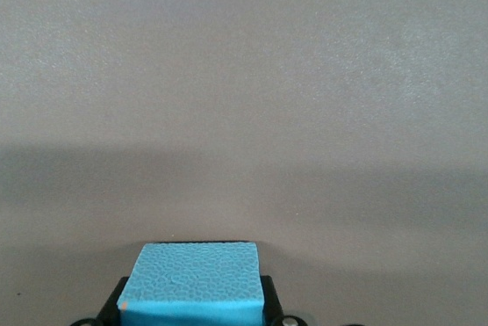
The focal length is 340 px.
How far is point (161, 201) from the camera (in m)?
0.183
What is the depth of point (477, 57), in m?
0.170
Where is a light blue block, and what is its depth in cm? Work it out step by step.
Location: (190, 303)
Opposite edges: (120, 309), (261, 309)
Size in pixels = 261 − 120 = 141 px
Physical size ≈ 5.1 cm
Depth = focal length × physical size / size in pixels = 340 × 5.1 / 141 = 12.3 cm
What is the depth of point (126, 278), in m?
0.155
